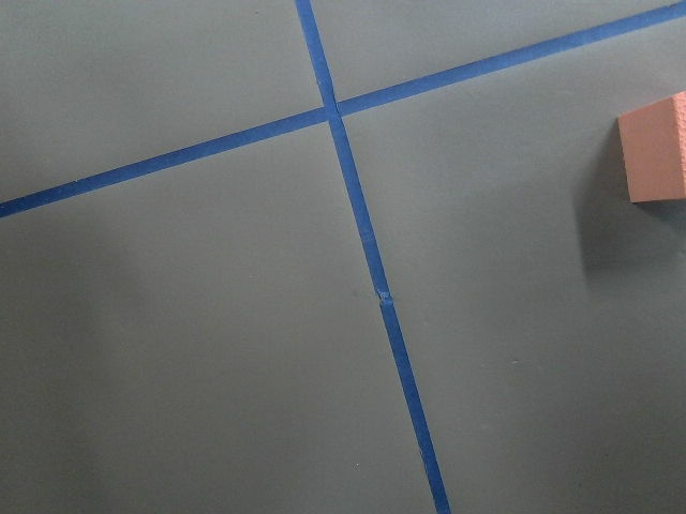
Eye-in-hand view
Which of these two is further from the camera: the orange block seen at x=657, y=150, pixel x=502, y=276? Pixel x=502, y=276
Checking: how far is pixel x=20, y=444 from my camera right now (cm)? ~37.2 centimetres
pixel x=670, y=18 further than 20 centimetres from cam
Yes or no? Yes
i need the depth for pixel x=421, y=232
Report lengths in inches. ~13.6 inches
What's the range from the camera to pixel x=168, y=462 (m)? ~0.368 metres
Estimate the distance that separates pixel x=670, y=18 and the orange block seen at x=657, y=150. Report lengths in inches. ~4.1 inches
